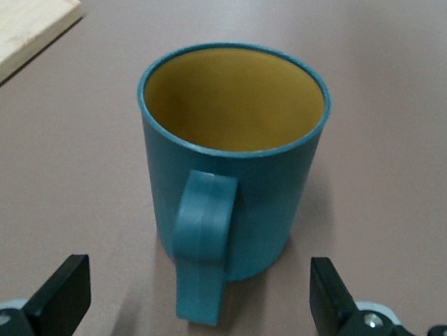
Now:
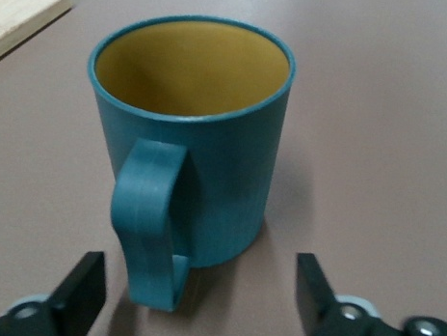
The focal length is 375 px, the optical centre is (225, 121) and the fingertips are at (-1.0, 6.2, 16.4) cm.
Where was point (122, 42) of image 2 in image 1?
[164, 70]
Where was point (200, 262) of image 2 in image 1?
[234, 276]
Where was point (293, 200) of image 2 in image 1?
[314, 213]
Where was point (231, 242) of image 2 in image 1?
[263, 257]
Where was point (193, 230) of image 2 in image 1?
[232, 248]
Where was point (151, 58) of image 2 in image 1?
[187, 83]
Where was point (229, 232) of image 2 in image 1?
[262, 248]
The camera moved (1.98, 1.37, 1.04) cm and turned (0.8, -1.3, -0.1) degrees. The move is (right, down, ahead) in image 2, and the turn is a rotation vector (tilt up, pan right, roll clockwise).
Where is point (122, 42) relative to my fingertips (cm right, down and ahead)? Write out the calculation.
Match in image 1: (164, 70)
Lens distortion: small
With the camera's turn undone = (164, 70) rotated by (-0.8, 1.3, 0.1) degrees = (173, 75)
Parallax in x = 173 − 122 = 51 px
Pixels from centre = 173 − 225 = -52 px
Depth = (focal length × move right − pixels from centre × move ahead) / parallax = (375 × 1.98 − (-52) × 1.04) / 51 = (742.5 − (-54.08)) / 51 = 796.58 / 51 = 15.6 cm
Right of the camera = (x − centre x) × depth / focal length = (122 − 225) × 15.6 / 375 = -4.3 cm
Down from the camera = (y − centre y) × depth / focal length = (42 − 121) × 15.6 / 375 = -3.3 cm
From the fingertips = (right, down, depth) − fingertips = (-4.3, -3.3, 15.6) − (-1.0, 6.2, 16.4) = (-3.3, -9.5, -0.8) cm
Would the fingertips close on that exact spot? no
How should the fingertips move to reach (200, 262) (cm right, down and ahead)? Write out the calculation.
Match in image 1: (234, 276)
Lens distortion: small
With the camera's turn undone = (234, 276) rotated by (-0.8, 1.3, 0.1) degrees = (242, 282)
Parallax in x = 242 − 200 = 42 px
Pixels from centre = 242 − 225 = 17 px
Depth = (focal length × move right − pixels from centre × move ahead) / parallax = (375 × 1.98 − 17 × 1.04) / 42 = (742.5 − 17.68) / 42 = 724.82 / 42 = 17.3 cm
Right of the camera = (x − centre x) × depth / focal length = (200 − 225) × 17.3 / 375 = -1.2 cm
Down from the camera = (y − centre y) × depth / focal length = (262 − 121) × 17.3 / 375 = 6.5 cm
From the fingertips = (right, down, depth) − fingertips = (-1.2, 6.5, 17.3) − (-1.0, 6.2, 16.4) = (-0.2, 0.3, 0.9) cm
Would the fingertips close on that exact spot? maybe
